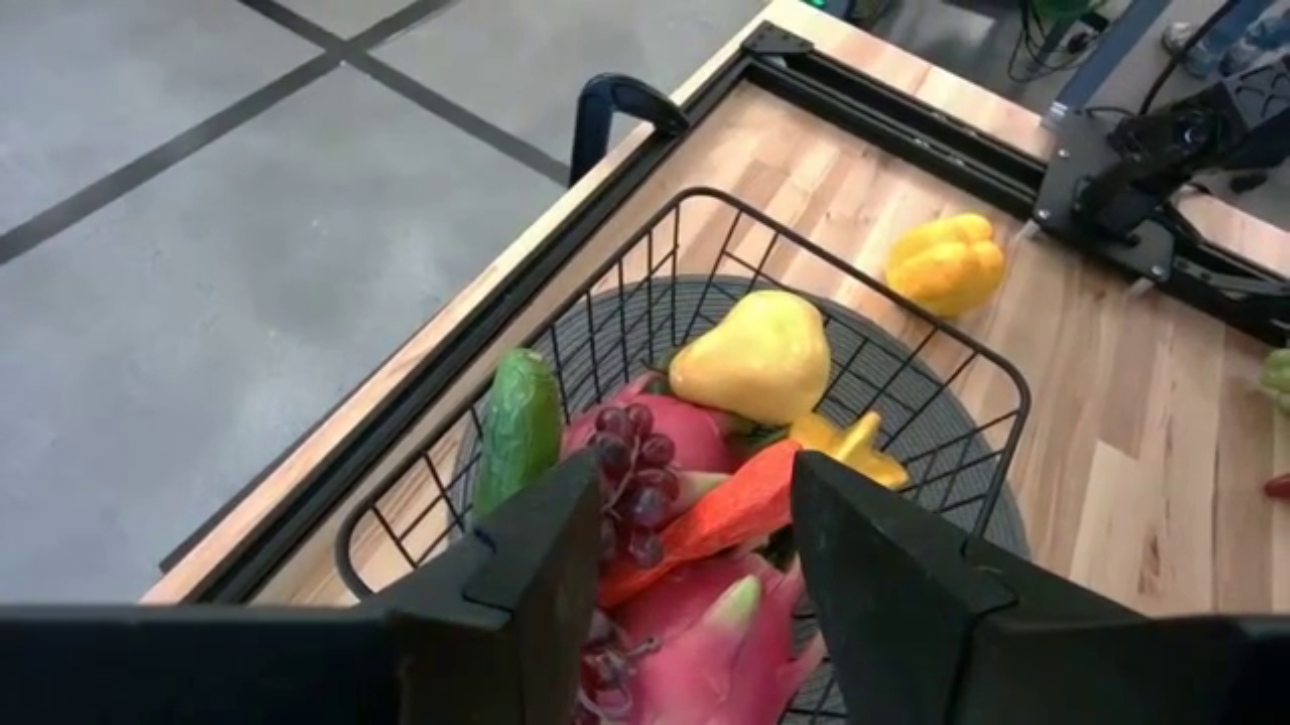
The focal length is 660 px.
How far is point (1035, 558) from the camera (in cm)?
43.1
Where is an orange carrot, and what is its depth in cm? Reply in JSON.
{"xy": [704, 518], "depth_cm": 30.6}
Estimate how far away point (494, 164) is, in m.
1.893
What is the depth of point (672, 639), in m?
0.285
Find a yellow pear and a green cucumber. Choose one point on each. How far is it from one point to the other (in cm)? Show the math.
Yellow pear: at (750, 361), depth ≈ 36.5 cm
Green cucumber: at (521, 421), depth ≈ 28.6 cm
Gap in the image plane ≈ 11.6 cm
Depth gap = 36.5 - 28.6 = 7.9 cm
Distance = √(gap in the image plane² + depth gap²) = √(11.6² + 7.9²) = 14.0 cm
